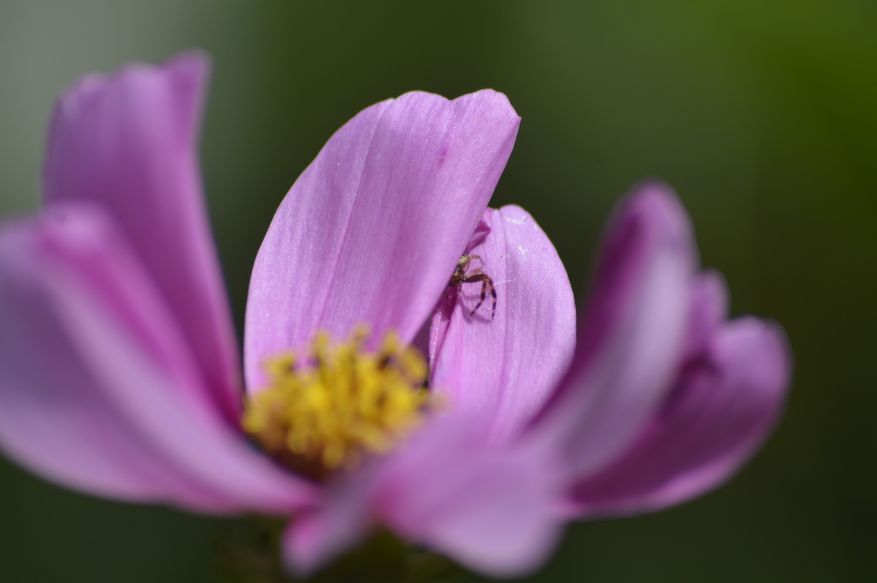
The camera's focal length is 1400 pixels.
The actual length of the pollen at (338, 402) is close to 0.6 in.
